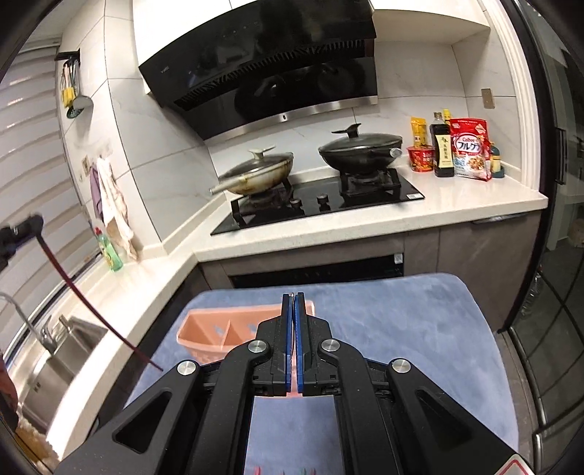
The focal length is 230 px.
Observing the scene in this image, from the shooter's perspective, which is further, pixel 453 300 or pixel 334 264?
pixel 334 264

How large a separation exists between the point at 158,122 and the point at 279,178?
0.598 metres

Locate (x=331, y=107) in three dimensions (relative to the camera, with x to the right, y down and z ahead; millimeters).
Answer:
(175, -631, 890)

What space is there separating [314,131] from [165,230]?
0.813 meters

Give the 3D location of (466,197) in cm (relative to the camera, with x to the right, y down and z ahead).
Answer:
(56.0, -15.6, 56.3)

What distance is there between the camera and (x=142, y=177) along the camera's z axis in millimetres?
673

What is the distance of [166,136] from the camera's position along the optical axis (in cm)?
79.7

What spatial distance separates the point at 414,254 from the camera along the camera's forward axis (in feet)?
2.054

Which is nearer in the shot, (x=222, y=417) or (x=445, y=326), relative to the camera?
(x=222, y=417)

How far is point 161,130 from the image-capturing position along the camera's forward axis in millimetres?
766

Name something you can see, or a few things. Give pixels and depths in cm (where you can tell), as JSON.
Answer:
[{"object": "white L-shaped counter", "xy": [153, 277], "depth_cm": 64.4}, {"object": "basket", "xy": [219, 329], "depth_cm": 31.6}, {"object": "black hob", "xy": [321, 204], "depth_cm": 76.6}, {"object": "dark glass door", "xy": [562, 255]}]

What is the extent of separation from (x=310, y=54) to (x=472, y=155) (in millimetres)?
749

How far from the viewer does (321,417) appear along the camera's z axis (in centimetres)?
25.4

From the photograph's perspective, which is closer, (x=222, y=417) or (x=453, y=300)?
(x=222, y=417)

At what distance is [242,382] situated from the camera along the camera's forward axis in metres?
0.060

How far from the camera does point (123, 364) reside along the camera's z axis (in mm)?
369

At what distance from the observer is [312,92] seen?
826 mm

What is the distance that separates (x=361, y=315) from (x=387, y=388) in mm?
364
